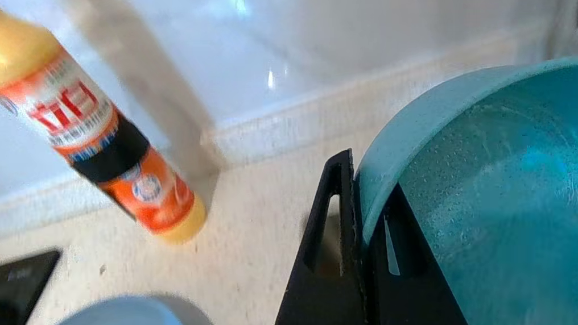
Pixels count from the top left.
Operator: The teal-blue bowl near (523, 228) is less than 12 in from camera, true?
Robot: Yes
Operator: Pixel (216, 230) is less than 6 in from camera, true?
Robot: No
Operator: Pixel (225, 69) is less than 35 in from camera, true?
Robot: Yes
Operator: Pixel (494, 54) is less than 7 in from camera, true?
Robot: No
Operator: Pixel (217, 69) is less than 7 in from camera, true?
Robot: No
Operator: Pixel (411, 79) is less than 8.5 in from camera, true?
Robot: No
